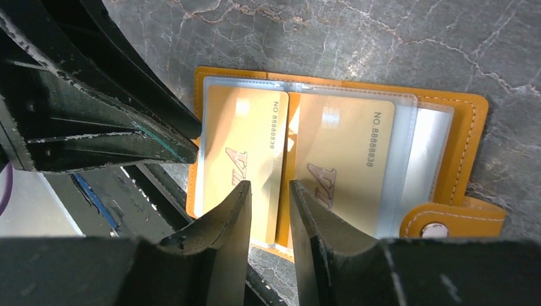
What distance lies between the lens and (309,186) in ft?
0.482

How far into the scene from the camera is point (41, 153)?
0.143 metres

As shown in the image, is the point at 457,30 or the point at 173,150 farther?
the point at 173,150

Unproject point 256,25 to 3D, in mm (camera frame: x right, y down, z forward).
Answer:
(-8, -72, 162)

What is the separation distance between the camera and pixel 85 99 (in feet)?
0.446

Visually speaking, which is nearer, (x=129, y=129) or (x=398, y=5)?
(x=398, y=5)

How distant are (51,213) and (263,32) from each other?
1.176ft

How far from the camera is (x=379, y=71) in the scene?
0.425 feet

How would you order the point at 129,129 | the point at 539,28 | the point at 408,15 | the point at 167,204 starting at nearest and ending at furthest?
the point at 539,28 → the point at 408,15 → the point at 129,129 → the point at 167,204

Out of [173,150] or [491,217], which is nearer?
[491,217]

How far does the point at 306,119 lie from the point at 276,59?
0.040 meters

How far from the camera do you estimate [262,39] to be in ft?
0.527

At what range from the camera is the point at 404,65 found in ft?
0.406

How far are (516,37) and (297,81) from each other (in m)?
0.089

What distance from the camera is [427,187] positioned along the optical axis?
12.0 centimetres

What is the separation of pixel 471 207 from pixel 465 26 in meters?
0.072

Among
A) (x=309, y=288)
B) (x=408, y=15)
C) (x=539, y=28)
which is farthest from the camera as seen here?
(x=408, y=15)

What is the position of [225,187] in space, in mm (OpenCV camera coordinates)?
(-27, 21, 175)

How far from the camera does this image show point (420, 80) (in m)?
0.121

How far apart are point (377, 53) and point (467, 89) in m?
0.040

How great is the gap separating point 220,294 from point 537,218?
119 millimetres

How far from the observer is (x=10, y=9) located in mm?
95

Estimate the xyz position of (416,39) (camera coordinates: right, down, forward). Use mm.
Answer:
(61, -48, 120)
